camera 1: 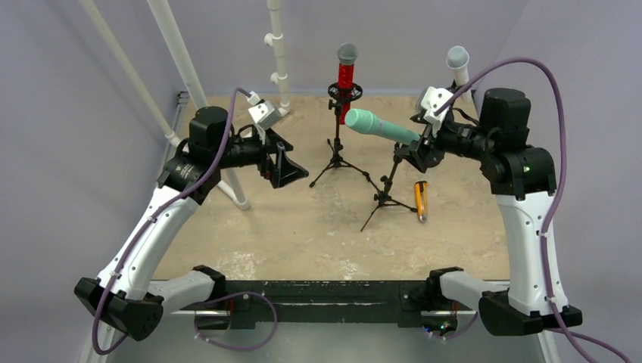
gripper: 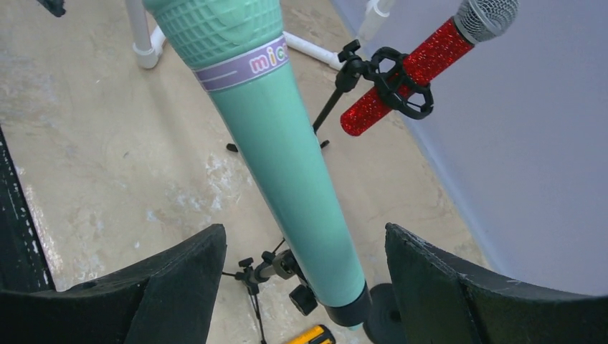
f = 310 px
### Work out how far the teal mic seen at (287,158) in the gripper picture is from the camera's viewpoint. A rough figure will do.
12 centimeters or so.

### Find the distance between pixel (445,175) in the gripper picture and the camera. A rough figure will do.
Maybe 71 centimeters.

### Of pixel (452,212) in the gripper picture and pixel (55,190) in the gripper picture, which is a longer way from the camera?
I think pixel (452,212) in the gripper picture.

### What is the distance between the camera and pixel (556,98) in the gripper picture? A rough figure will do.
I'd estimate 49 centimeters.

